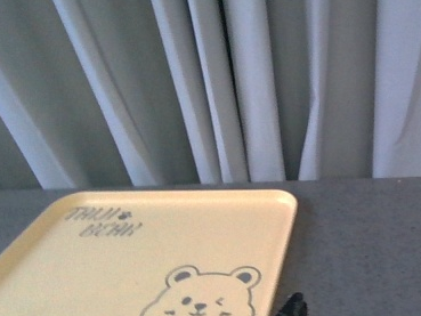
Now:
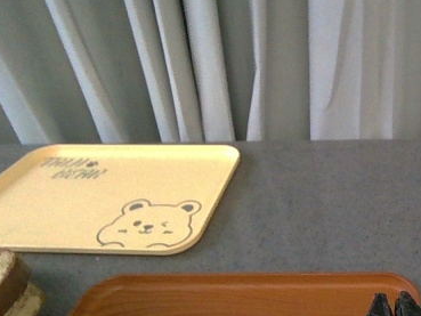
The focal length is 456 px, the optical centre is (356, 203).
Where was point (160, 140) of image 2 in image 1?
[199, 181]
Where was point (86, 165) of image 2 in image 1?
[117, 218]
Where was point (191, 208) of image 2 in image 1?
[248, 277]
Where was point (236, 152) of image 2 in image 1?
[292, 198]
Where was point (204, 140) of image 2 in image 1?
[250, 181]
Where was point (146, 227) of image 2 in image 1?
[198, 307]
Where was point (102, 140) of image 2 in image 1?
[132, 183]
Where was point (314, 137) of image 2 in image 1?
[377, 175]
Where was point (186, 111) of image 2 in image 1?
[230, 149]
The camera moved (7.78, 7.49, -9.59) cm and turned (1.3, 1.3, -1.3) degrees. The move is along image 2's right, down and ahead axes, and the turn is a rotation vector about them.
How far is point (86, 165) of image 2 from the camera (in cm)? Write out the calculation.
Same point in image 1: (117, 218)
Lens distortion: small
With the camera's turn undone = (117, 218) rotated by (-1.3, -1.3, 1.3) degrees = (103, 223)
Disparity in y = 223 - 165 = 58 px
Pixels from centre = 223 - 203 = 20 px
Depth = (focal length × move down - pixels from centre × move ahead) / disparity = (456 × 7.49 - 20 × (-9.59)) / 58 = (3415.44 - (-191.8)) / 58 = 3607.24 / 58 = 62.2 cm
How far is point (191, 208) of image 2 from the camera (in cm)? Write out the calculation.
Same point in image 1: (248, 277)
Lens distortion: small
With the camera's turn undone = (248, 277) rotated by (-1.3, -1.3, 1.3) degrees = (235, 285)
Disparity in y = 285 - 208 = 77 px
Pixels from centre = 285 - 203 = 82 px
Depth = (focal length × move down - pixels from centre × move ahead) / disparity = (456 × 7.49 - 82 × (-9.59)) / 77 = (3415.44 - (-786.38)) / 77 = 4201.82 / 77 = 54.6 cm
